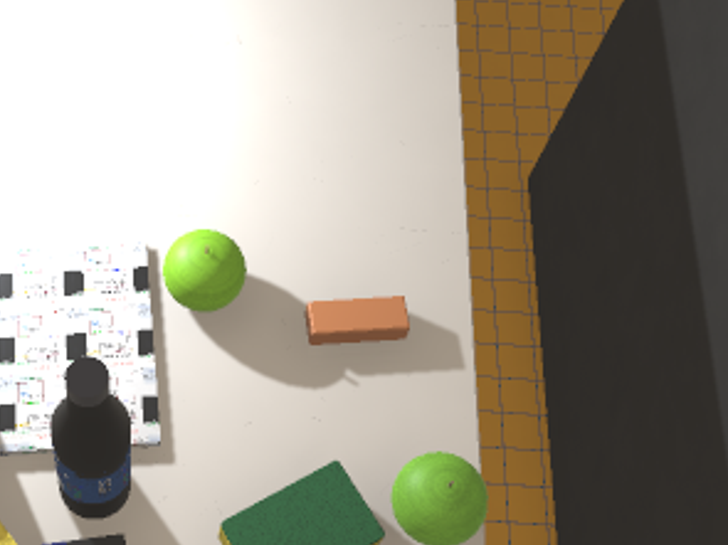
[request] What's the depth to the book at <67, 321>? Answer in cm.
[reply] 106.8
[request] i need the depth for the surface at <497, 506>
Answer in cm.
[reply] 176.2
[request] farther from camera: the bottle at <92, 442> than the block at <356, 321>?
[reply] Nope
